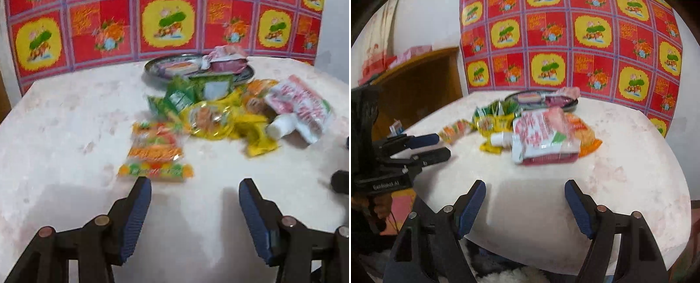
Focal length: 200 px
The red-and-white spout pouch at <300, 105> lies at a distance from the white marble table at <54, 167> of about 23.2 cm.
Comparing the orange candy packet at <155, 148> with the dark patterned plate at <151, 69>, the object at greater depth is the dark patterned plate.
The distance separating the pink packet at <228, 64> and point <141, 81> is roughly 14.0 cm.
